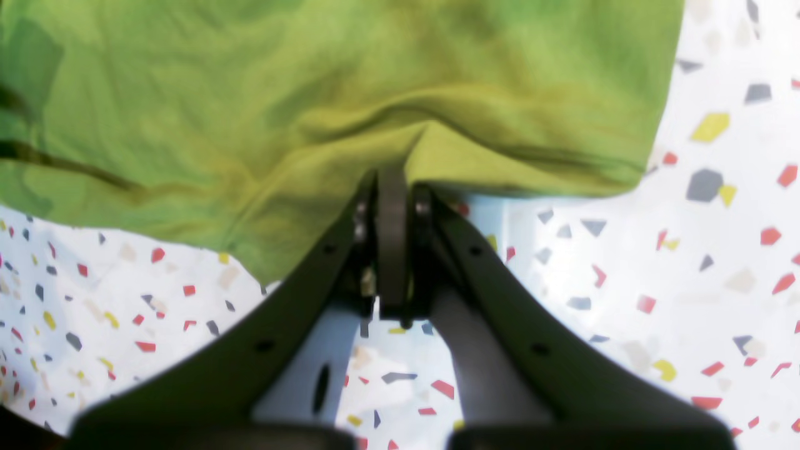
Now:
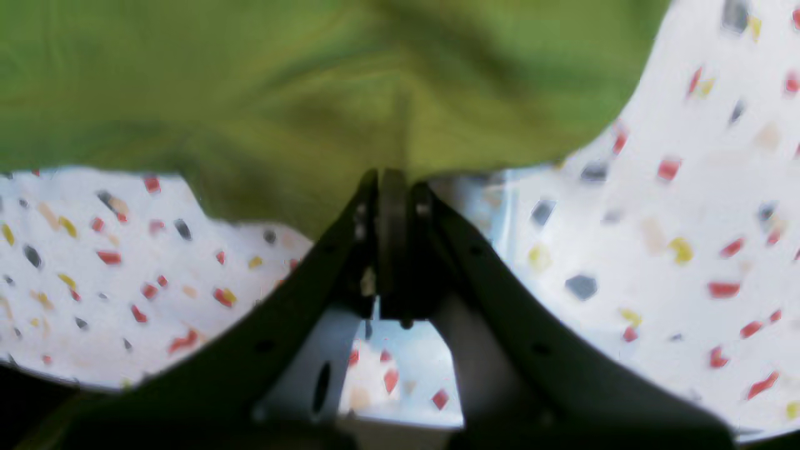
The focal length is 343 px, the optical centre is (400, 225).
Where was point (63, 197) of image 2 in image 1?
[109, 295]
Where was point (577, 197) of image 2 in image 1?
[566, 320]
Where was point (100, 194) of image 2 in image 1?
[142, 294]
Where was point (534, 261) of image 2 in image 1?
hidden
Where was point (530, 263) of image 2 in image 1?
hidden
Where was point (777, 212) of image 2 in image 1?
[751, 341]
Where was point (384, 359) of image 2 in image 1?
out of view
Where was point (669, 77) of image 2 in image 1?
[643, 226]
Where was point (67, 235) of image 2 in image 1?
[110, 326]
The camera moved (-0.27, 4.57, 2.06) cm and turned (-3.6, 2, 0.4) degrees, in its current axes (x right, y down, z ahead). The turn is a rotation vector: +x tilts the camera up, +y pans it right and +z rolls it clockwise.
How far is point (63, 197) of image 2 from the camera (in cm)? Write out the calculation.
Same point in image 1: (109, 295)
Lens distortion: small
Corrected for the turn = (109, 295) rotated by (3.6, -2, -0.4) degrees = (92, 277)
Disparity in y = 277 - 197 = 80 px
Pixels from centre = 277 - 225 = 52 px
Depth = (focal length · move down - pixels from centre · move ahead) / disparity = (343 · 4.57 - 52 · 2.06) / 80 = (1567.51 - 107.12) / 80 = 1460.39 / 80 = 18.3 cm
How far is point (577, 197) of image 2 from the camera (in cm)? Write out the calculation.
Same point in image 1: (566, 320)
Lens distortion: small
Corrected for the turn = (566, 320) rotated by (3.6, -2, -0.4) degrees = (550, 295)
Disparity in y = 295 - 197 = 98 px
Pixels from centre = 295 - 225 = 70 px
Depth = (focal length · move down - pixels from centre · move ahead) / disparity = (343 · 4.57 - 70 · 2.06) / 98 = (1567.51 - 144.2) / 98 = 1423.31 / 98 = 14.5 cm
